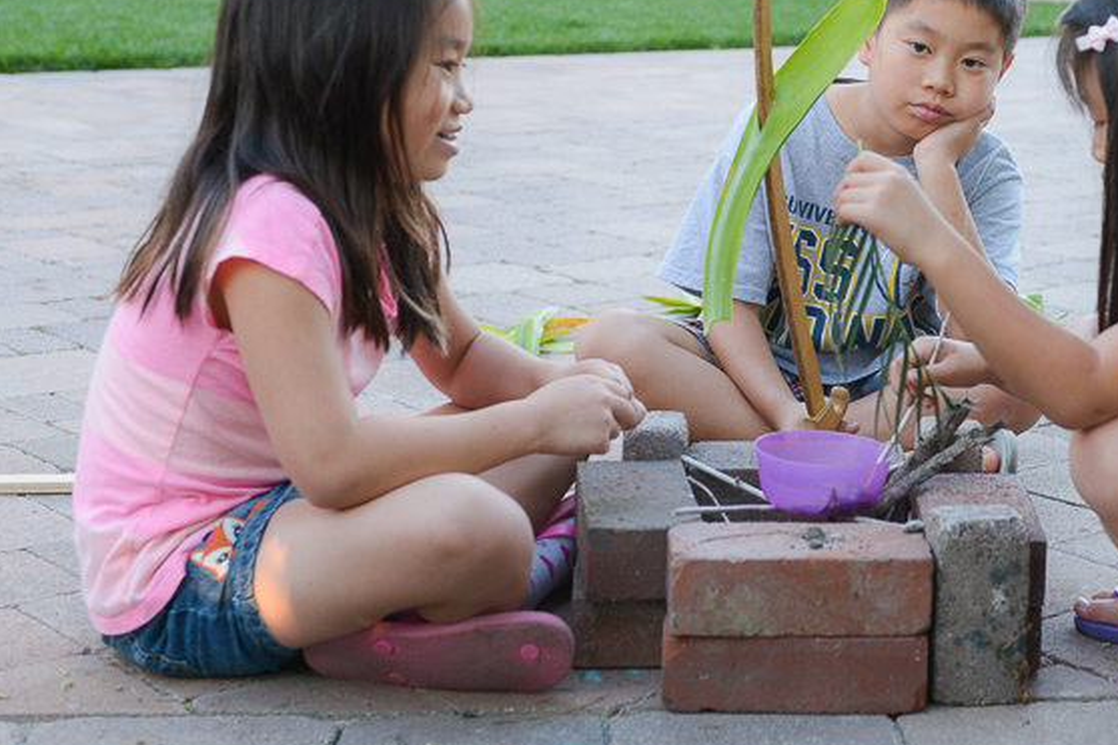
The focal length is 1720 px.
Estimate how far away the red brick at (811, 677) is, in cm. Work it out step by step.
Endpoints: (662, 672), (927, 676)
Physical span: about 29.3 cm
Span in the image = sqrt((927 - 662)^2 + (676 - 672)^2) = 265 px
Depth = focal length * physical span / span in the image = 1720 * 29.3 / 265 = 190.2 cm
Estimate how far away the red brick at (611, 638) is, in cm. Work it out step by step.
Endpoints: (558, 611), (664, 611)
Physical span: about 12.6 cm
Span in the image = 664 - 558 = 106 px
Depth = focal length * physical span / span in the image = 1720 * 12.6 / 106 = 204.5 cm
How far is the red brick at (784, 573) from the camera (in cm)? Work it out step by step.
Endpoints: (666, 579), (933, 579)
Physical span: about 29.1 cm
Span in the image = 933 - 666 = 267 px
Depth = focal length * physical span / span in the image = 1720 * 29.1 / 267 = 187.5 cm
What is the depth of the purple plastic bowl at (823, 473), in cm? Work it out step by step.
Endpoints: (757, 462), (890, 470)
Physical span: about 16.0 cm
Span in the image = sqrt((890 - 757)^2 + (470 - 462)^2) = 133 px
Depth = focal length * physical span / span in the image = 1720 * 16.0 / 133 = 206.9 cm
